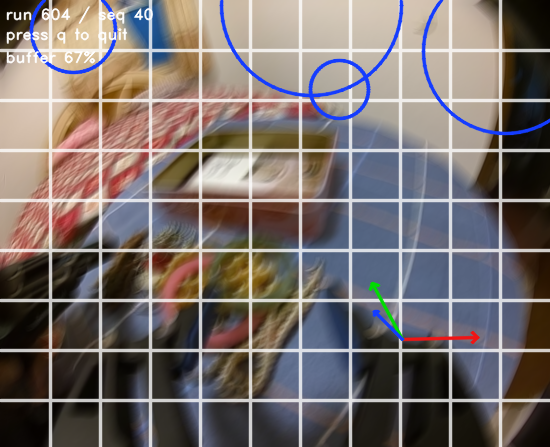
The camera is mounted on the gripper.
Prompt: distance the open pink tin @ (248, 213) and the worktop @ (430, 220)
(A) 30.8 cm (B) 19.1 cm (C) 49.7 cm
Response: B

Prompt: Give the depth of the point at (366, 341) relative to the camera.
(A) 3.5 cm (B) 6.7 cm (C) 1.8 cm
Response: B

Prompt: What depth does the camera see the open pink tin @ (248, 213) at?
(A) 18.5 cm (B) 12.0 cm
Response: A

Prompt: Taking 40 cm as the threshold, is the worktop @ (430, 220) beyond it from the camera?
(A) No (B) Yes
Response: A

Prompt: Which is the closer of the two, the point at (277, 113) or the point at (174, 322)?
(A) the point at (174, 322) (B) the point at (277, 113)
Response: A

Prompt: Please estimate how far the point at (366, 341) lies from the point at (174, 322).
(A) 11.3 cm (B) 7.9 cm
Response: B

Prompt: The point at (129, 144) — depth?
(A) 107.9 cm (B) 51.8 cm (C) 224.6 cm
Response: B

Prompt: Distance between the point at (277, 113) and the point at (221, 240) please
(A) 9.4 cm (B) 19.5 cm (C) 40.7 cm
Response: C

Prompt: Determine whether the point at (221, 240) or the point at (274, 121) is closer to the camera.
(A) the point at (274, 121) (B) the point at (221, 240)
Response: B

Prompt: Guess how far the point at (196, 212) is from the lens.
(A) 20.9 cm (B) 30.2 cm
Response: A

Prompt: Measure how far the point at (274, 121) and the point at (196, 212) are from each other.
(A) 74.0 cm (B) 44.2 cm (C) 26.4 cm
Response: C

